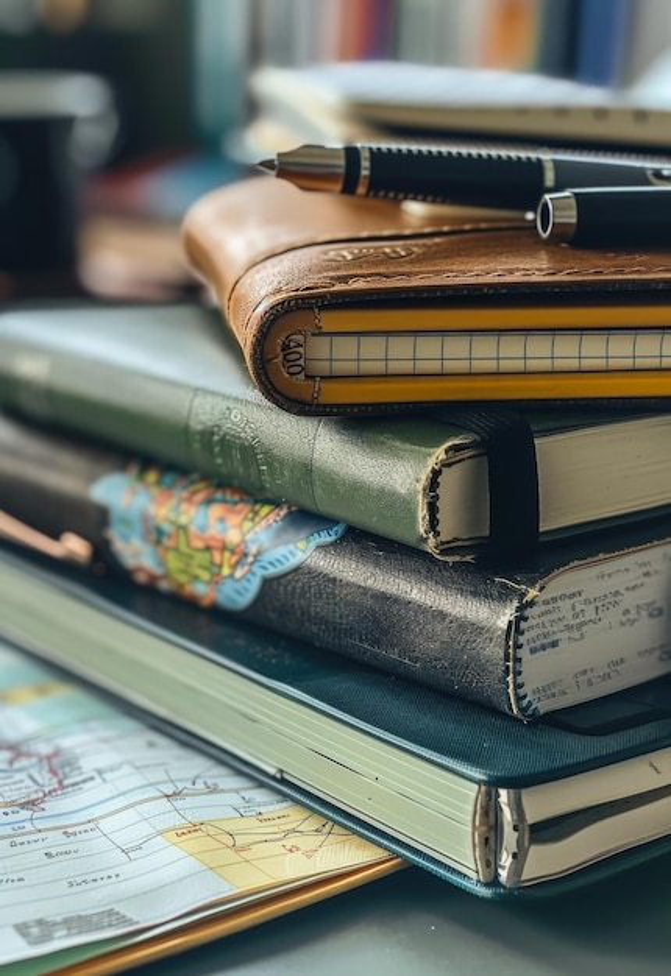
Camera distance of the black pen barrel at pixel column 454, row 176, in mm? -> 479 mm
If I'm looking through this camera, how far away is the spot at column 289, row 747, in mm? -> 459 mm
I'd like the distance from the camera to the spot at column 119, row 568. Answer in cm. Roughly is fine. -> 53 cm
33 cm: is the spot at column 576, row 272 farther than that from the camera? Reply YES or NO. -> YES
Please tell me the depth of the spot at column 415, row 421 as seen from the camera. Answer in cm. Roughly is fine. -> 44 cm
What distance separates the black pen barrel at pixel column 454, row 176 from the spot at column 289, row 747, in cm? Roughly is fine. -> 13 cm
